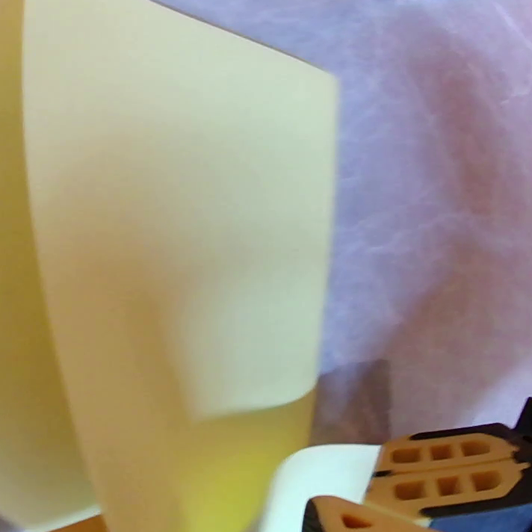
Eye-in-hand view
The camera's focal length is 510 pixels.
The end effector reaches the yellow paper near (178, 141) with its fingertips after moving 0.3 centimeters to the left, 5.7 centimeters up and 4.6 centimeters forward.
